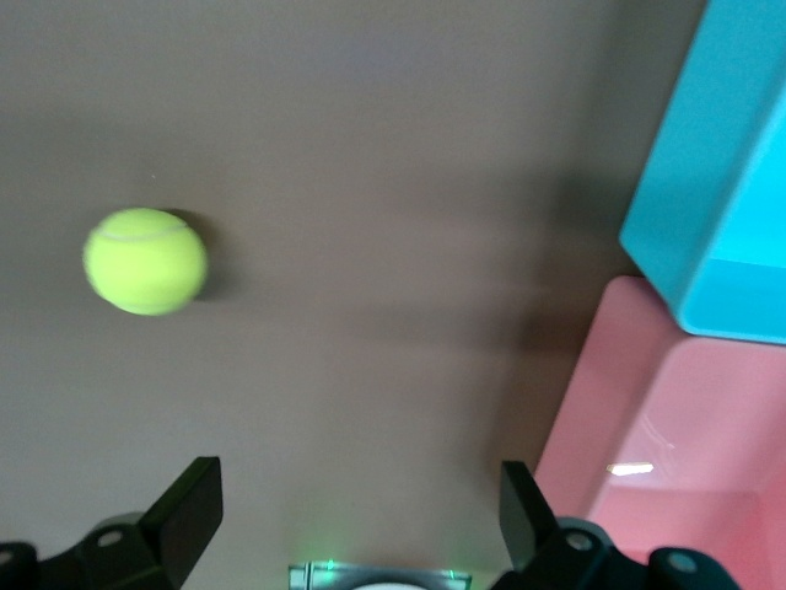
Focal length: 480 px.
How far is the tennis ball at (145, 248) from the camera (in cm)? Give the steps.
True size ≈ 6.8 cm
Endpoints: (145, 208), (145, 315)
Size in pixels = 315 - 208 = 107 px
Depth = focal length × true size / size in pixels = 480 × 6.8 / 107 = 30.5 cm
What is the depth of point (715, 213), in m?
0.227
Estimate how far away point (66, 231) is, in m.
0.323
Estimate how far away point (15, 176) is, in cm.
30.5
